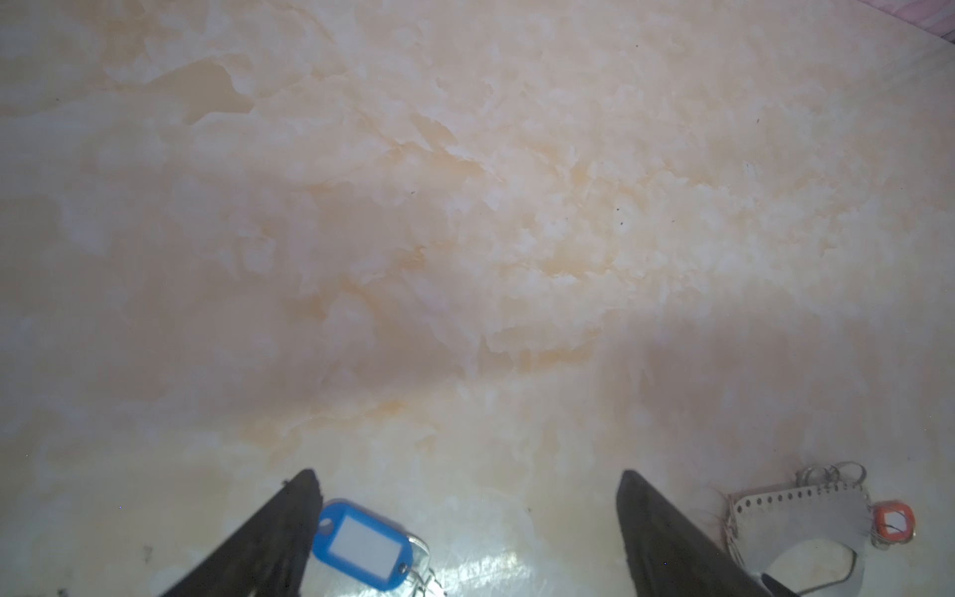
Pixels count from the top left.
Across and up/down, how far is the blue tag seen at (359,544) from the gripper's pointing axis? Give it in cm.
Left: 4.6 centimeters; down: 7.2 centimeters
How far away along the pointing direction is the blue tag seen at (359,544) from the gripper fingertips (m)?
0.028 meters
